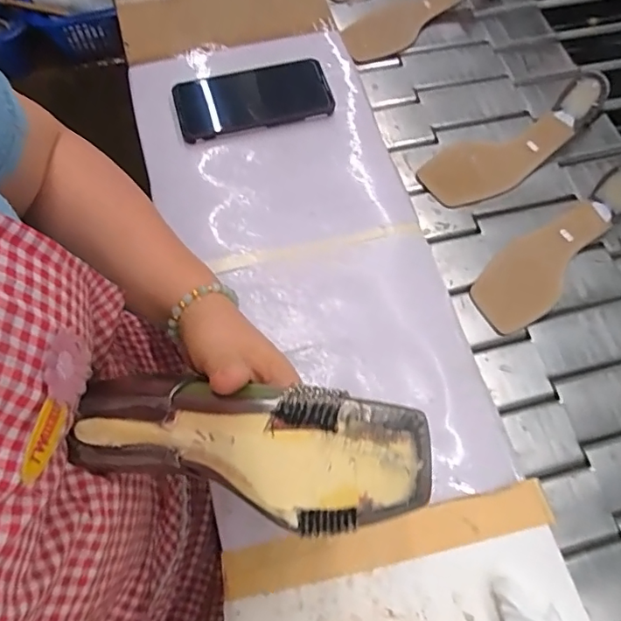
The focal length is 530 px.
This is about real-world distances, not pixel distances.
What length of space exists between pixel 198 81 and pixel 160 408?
39.0 centimetres

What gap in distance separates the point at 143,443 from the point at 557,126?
56.5 centimetres

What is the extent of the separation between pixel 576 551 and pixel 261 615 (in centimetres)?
27.4

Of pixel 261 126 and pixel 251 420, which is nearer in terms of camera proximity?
pixel 251 420

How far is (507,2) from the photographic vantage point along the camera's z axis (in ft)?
2.34

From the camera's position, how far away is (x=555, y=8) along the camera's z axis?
733 mm

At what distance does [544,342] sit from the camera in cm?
52.6

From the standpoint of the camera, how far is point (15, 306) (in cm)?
24.9

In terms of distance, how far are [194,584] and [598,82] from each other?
2.200 ft

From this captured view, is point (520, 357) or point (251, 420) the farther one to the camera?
point (520, 357)

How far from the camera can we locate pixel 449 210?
57.9 cm

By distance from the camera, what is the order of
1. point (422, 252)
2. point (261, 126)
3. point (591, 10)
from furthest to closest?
point (591, 10), point (261, 126), point (422, 252)

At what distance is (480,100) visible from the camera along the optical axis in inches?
25.44

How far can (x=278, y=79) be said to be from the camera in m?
0.57

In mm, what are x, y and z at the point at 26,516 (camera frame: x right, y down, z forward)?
(-133, 97, 247)

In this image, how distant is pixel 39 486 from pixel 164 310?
0.15 meters

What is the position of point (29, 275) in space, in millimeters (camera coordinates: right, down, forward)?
(-140, -17, 262)

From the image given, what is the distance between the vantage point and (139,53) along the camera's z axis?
0.59 m

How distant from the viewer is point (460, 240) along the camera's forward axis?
56.9 centimetres

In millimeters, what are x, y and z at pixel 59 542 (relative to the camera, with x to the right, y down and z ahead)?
(-136, 126, 286)

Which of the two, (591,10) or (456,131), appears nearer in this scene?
(456,131)

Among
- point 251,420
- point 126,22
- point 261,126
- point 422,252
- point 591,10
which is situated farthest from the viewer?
point 591,10

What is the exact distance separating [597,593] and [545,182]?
432 millimetres
